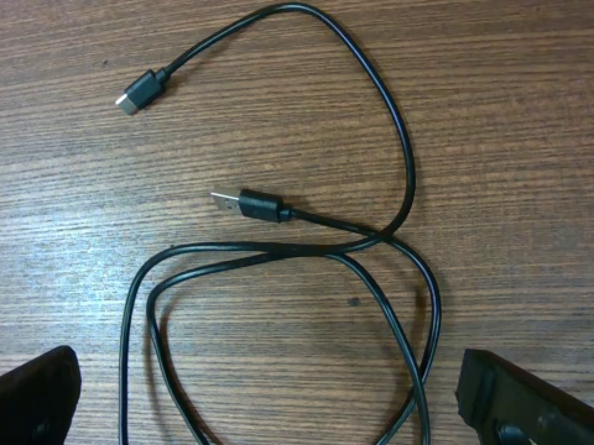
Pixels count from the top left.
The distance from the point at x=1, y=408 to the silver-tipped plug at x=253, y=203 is 11 centimetres.
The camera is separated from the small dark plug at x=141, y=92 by 18 centimetres.
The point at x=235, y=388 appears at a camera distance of 16 centimetres.
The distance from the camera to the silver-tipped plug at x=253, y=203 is 16 centimetres.
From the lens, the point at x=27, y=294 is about 18 centimetres away.
